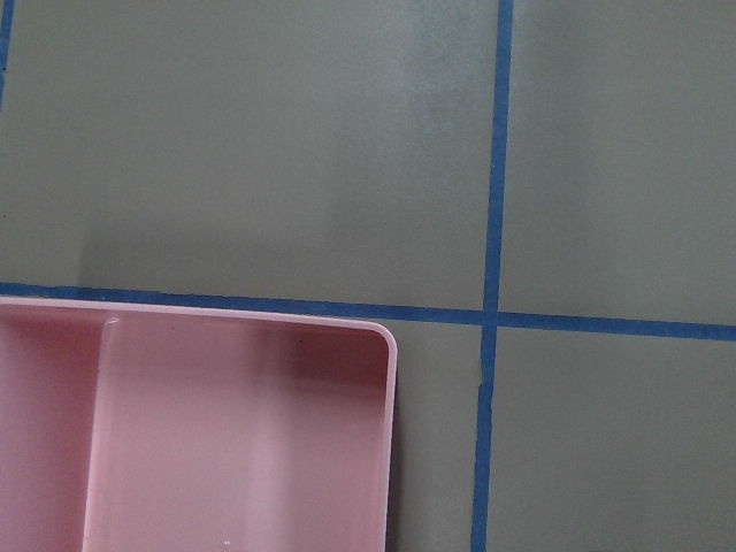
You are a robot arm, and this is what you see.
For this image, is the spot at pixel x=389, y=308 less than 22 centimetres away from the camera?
no
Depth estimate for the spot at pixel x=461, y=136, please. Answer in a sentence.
It's roughly 38.2 centimetres from the lens.
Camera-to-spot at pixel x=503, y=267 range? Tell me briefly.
Roughly 37.2 centimetres from the viewpoint.
